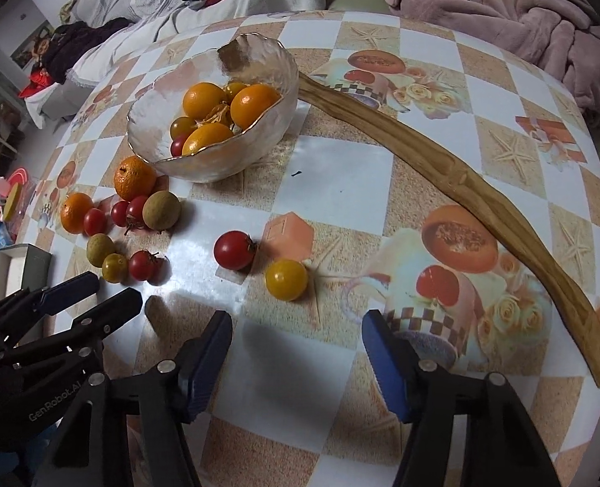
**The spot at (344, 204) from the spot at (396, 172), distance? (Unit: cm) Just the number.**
4.1

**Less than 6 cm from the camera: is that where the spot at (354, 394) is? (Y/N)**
N

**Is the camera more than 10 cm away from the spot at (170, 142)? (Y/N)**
Y

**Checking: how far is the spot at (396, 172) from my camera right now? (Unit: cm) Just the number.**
14.7

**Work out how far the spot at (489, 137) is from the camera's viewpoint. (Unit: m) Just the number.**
0.146

